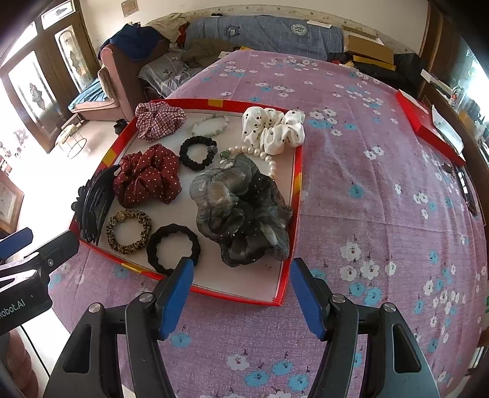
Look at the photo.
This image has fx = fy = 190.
the sheer grey-black gauze scrunchie seen at column 241, row 211 depth (from camera): 6.2 inches
the red-and-white checked scrunchie seen at column 159, row 119 depth: 9.3 inches
width across the sheer grey-black gauze scrunchie seen at column 241, row 211: 3.8 inches
straight-line distance the red-and-white checked scrunchie seen at column 159, row 119 to the sheer grey-black gauze scrunchie seen at column 241, row 211: 7.8 inches
